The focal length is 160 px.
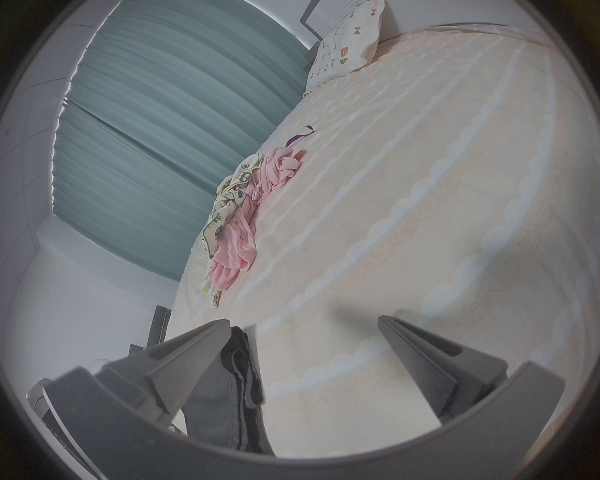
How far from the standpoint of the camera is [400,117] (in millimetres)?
173

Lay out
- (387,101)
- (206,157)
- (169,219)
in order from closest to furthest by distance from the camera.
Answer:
(387,101) → (206,157) → (169,219)

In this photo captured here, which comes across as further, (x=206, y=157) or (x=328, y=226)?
(x=206, y=157)

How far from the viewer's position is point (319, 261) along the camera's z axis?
0.175 meters

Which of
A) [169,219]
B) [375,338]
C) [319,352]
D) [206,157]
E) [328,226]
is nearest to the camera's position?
[375,338]

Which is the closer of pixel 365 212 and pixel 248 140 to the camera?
pixel 365 212

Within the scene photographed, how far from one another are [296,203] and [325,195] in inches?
2.52

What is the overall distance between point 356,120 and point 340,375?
0.375m

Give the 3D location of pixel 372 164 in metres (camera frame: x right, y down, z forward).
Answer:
(0.090, -0.093, 0.179)

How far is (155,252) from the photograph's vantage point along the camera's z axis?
1739 millimetres

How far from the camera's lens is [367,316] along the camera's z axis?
0.113 metres

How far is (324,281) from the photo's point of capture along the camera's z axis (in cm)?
15.8

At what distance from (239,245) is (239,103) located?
1443mm

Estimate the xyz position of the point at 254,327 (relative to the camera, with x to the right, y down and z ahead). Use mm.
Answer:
(-62, 120, 203)

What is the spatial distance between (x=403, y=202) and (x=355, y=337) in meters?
0.124

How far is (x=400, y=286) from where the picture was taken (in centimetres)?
10.5

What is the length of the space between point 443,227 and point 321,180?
0.185 metres

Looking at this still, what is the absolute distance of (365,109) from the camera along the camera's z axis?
24.9 cm

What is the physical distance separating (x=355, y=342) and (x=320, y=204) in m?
0.169

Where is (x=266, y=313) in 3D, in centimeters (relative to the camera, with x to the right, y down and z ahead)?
(-4.3, 9.6, 19.8)

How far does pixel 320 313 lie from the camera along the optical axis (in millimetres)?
144

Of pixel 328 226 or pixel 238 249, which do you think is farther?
pixel 238 249

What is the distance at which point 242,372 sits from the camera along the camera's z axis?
155 mm
